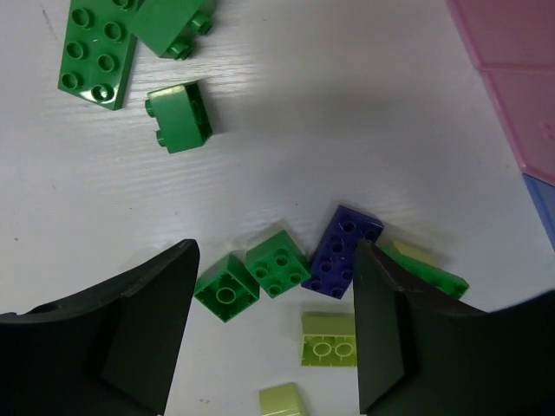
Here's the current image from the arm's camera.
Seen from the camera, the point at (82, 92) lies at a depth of 18.2 cm.
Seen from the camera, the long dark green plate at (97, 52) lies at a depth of 17.5 cm.
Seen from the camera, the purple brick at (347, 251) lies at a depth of 22.4 cm.
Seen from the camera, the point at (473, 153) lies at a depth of 21.0 cm.
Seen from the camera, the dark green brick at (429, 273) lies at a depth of 21.0 cm.
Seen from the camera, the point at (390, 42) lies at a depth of 18.4 cm.
